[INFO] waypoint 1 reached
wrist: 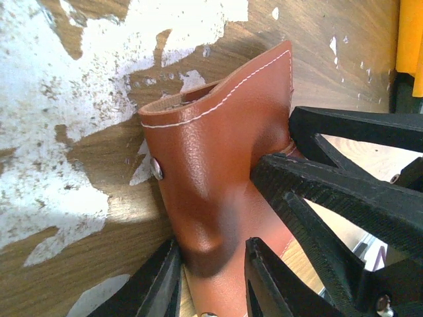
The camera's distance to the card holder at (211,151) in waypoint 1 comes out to 74 millimeters.
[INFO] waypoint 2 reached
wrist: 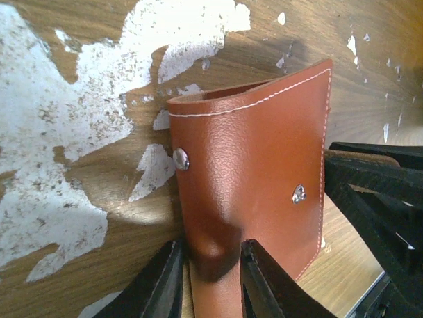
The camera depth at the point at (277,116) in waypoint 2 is 86 millimeters.
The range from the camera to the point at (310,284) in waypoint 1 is 275 millimeters.
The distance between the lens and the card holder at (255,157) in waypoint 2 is 83 millimeters.
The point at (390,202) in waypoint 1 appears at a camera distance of 71 millimeters.
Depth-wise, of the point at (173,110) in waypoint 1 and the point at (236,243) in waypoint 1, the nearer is the point at (173,110) in waypoint 1.
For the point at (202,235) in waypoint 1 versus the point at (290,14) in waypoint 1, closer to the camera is the point at (202,235) in waypoint 1.
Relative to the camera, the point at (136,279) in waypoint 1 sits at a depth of 64 millimeters.
